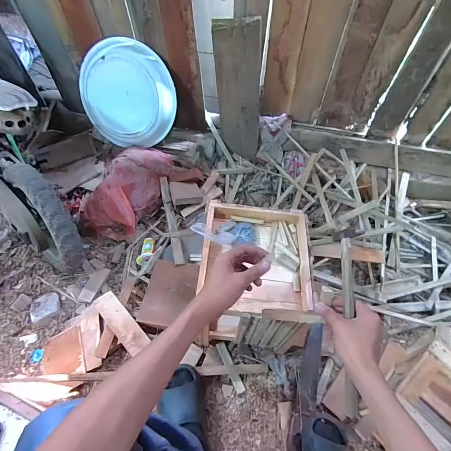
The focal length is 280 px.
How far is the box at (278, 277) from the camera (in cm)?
62.3
